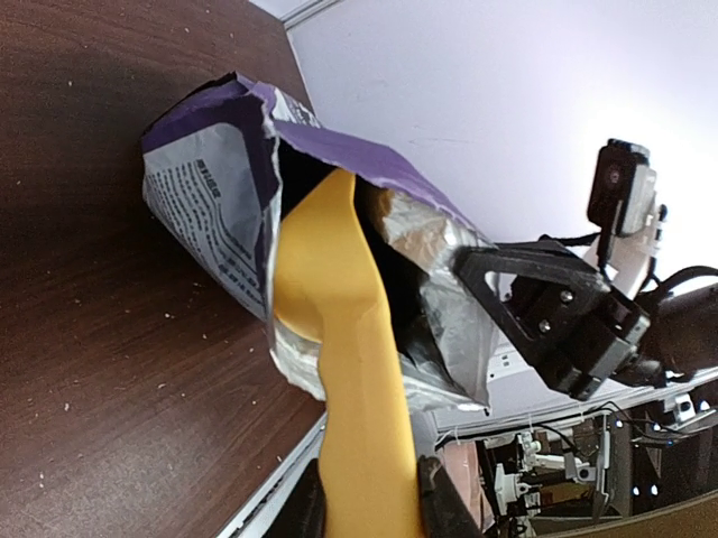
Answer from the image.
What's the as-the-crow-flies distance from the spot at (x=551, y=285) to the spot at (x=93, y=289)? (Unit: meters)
Approximately 0.311 m
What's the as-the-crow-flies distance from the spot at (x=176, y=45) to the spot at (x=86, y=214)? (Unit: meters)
Approximately 0.275 m
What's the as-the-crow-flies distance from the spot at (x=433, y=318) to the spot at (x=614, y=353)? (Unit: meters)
Approximately 0.106 m
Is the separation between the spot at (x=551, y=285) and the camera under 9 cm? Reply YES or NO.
NO
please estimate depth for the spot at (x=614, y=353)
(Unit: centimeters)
Approximately 17.4 cm
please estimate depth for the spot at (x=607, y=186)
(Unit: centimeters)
Approximately 18.9 cm
